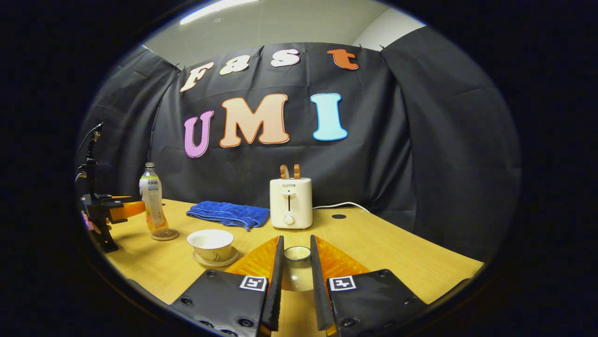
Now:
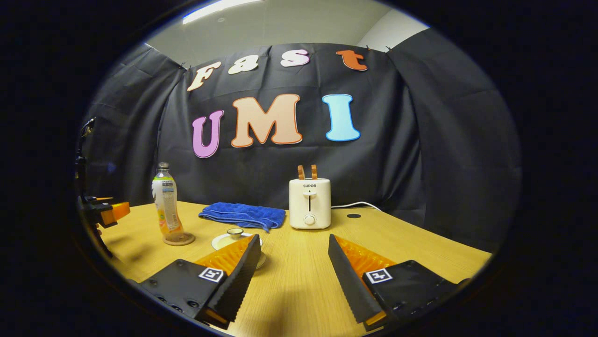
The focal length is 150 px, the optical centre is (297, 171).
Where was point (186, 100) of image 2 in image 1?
[179, 100]
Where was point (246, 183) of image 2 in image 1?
[234, 183]
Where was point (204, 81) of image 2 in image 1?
[197, 82]
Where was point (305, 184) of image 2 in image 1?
[285, 184]
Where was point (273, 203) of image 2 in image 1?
[260, 203]
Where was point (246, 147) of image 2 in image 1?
[234, 147]
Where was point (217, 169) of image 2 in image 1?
[207, 168]
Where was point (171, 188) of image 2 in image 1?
[156, 186]
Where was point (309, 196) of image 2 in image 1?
[288, 196]
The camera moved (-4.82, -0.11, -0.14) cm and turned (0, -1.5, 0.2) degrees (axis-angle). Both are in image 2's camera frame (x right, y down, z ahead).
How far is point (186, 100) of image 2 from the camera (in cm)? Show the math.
Same point in image 1: (179, 100)
Lens distortion: too large to triangulate
Estimated depth: about 81.6 cm
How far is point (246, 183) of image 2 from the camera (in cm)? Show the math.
Same point in image 1: (234, 183)
Lens distortion: small
With the camera's turn undone = (234, 183) rotated by (0, 1.5, -0.2) degrees = (239, 183)
Shift in x = 239 - 246 = -7 px, too small to triangulate
Estimated depth: about 78.4 cm
